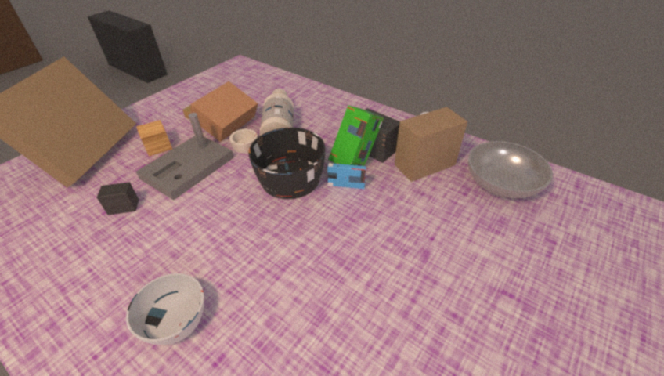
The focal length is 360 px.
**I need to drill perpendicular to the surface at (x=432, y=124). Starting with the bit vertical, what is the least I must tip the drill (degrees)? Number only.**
0

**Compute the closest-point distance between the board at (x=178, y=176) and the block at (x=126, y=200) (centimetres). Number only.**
2.8

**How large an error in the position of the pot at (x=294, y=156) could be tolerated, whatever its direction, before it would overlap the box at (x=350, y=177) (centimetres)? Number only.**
0.7

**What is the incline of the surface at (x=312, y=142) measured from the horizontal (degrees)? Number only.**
83

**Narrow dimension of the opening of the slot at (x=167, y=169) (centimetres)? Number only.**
2.0

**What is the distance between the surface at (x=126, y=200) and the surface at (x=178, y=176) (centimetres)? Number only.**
8.3

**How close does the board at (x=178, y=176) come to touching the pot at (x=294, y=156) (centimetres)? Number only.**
6.4

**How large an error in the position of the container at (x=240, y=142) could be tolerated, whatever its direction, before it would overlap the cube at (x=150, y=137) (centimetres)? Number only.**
10.4

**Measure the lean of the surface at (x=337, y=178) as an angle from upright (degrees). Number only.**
0

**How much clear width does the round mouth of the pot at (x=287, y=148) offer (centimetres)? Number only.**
10.9

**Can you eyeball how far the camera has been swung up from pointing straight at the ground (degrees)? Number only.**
47

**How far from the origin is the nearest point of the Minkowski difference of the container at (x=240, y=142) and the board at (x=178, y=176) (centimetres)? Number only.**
1.2

